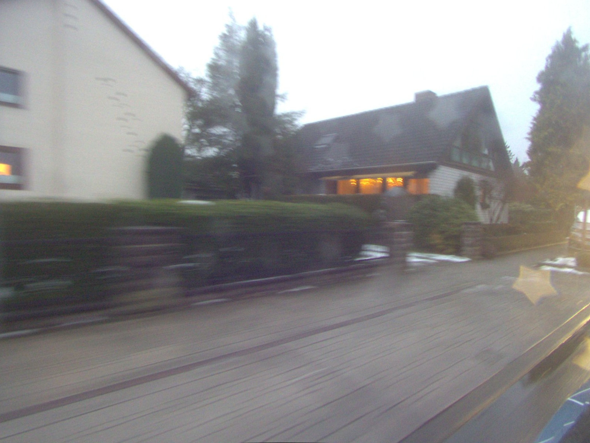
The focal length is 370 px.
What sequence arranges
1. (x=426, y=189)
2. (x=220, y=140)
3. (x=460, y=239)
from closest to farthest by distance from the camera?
(x=460, y=239)
(x=426, y=189)
(x=220, y=140)

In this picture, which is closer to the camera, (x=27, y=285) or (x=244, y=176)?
(x=27, y=285)

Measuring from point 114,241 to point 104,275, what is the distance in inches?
17.9

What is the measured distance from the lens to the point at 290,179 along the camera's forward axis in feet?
62.7

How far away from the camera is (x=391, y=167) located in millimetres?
17358

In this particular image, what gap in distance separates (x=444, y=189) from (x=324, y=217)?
8.18 meters

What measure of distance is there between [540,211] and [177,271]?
109ft

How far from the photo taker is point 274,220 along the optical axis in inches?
261

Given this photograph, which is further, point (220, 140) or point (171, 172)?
point (220, 140)

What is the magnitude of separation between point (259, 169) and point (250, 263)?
16.3 meters

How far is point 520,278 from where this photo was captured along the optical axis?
8511mm

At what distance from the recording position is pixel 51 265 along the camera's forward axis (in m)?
4.40

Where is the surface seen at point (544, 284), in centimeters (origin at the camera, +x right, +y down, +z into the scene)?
(539, 131, 808)

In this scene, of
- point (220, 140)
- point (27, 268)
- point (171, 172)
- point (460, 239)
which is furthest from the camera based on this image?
point (220, 140)

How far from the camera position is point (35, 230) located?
4298mm

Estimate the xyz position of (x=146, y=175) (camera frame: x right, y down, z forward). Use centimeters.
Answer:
(-643, -191, 1561)

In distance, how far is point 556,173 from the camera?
20.7 meters

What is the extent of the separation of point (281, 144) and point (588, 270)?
13.3m

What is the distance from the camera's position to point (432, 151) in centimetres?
1661

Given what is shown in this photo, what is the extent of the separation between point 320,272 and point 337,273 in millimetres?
503

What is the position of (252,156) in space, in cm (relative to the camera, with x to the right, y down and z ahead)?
(-295, -436, 2538)

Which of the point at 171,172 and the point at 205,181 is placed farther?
the point at 205,181

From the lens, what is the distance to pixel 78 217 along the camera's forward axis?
461cm
